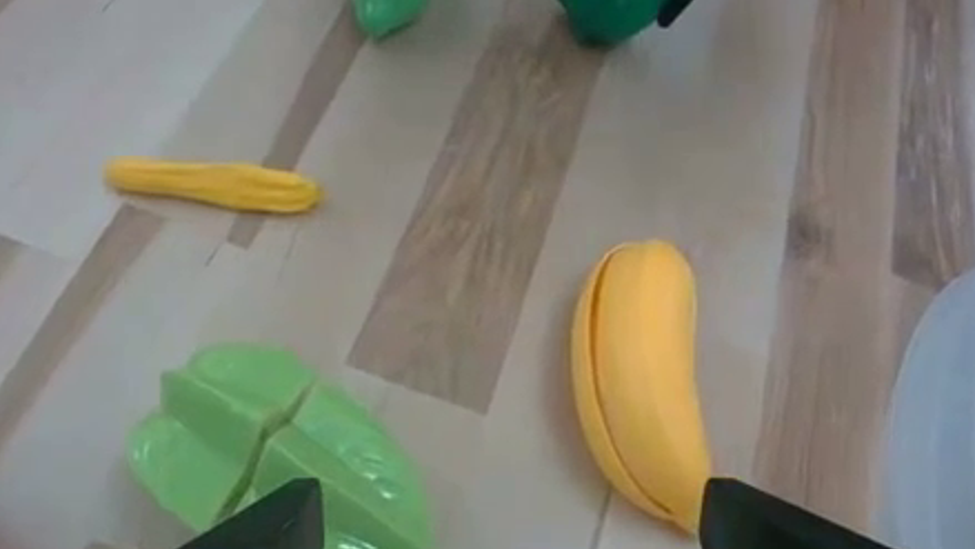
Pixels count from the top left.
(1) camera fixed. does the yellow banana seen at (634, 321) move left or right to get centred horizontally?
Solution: Left.
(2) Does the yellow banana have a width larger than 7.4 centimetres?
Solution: No.
